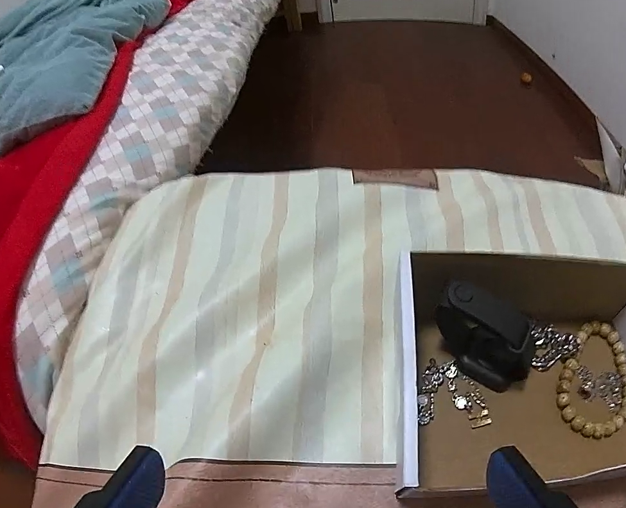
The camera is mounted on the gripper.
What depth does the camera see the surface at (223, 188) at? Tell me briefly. Approximately 35.7 centimeters.
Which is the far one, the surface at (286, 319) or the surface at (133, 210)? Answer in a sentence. The surface at (133, 210) lies farther out.
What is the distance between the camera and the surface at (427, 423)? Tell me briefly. Close to 20.4 centimeters.
